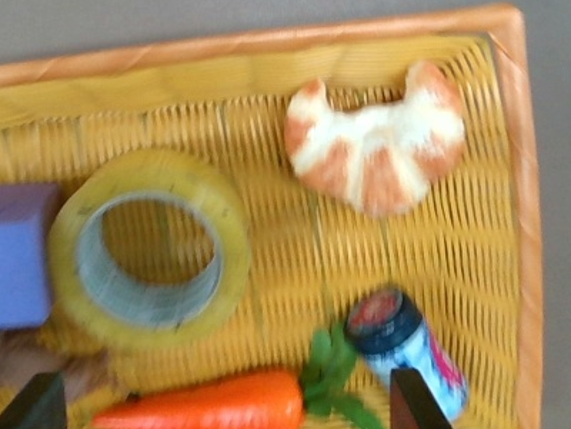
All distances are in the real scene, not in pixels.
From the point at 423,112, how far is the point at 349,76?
4.7cm

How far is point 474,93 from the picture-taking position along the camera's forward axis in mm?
296

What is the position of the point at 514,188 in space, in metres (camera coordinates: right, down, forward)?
(0.126, -0.015, 0.307)

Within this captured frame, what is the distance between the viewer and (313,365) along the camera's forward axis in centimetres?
38.0

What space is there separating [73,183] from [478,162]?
243mm

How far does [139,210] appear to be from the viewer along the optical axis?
35.0cm

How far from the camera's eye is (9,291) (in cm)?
29.0

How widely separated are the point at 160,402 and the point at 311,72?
0.239 meters

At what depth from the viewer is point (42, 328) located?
349 mm

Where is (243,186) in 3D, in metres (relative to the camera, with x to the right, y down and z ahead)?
(-0.027, -0.018, 0.349)

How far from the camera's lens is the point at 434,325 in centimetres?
38.8

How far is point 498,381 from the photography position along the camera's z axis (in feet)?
1.182

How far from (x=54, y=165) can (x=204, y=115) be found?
0.097 meters

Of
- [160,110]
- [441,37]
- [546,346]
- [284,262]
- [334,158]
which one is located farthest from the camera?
[546,346]

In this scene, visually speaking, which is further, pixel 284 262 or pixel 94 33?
pixel 284 262

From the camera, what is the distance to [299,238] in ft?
1.189

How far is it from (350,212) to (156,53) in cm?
16.5

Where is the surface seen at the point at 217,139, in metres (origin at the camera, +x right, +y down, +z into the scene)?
(-0.042, -0.046, 0.337)

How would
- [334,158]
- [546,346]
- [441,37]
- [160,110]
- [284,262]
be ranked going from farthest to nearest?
[546,346], [284,262], [160,110], [334,158], [441,37]

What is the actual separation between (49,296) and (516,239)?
0.861 ft

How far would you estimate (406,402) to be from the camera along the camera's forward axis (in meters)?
0.134

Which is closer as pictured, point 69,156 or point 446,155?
point 446,155

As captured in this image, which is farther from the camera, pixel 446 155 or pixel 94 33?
pixel 94 33
